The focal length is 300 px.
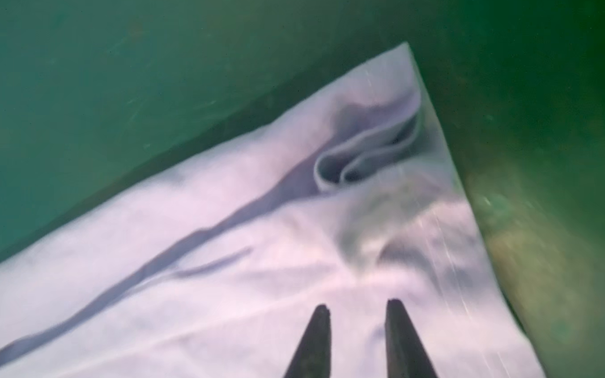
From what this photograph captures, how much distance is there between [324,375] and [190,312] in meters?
0.102

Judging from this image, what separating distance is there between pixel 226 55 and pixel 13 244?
17.2 centimetres

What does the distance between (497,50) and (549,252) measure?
0.237 feet

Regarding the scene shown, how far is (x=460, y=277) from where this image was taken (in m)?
0.111

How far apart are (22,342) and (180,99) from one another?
7.49 inches

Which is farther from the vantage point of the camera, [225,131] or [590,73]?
[225,131]

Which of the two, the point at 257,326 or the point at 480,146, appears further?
the point at 257,326

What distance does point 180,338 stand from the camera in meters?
0.180

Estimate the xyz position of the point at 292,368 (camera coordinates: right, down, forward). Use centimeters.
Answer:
(-0.1, 3.7, 7.4)

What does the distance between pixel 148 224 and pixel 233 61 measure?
3.43 inches

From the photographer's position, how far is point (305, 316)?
14.8 cm

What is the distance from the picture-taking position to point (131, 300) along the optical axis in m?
0.182

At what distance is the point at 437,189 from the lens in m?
0.101

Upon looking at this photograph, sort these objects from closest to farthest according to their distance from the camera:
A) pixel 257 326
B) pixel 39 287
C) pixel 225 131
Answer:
1. pixel 225 131
2. pixel 257 326
3. pixel 39 287

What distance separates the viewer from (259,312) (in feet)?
0.501

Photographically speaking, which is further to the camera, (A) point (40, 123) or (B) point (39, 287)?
(B) point (39, 287)

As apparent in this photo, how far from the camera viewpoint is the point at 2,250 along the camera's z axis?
20.9cm

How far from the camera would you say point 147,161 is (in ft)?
0.501

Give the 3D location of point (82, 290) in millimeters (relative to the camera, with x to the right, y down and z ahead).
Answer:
(-117, 50, 194)

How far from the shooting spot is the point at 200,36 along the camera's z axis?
12.4 cm

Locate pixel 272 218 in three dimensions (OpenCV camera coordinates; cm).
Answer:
(-1.1, 1.0, 12.6)

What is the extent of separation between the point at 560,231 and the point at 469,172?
38mm

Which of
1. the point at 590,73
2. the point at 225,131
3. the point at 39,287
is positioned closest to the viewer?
the point at 590,73
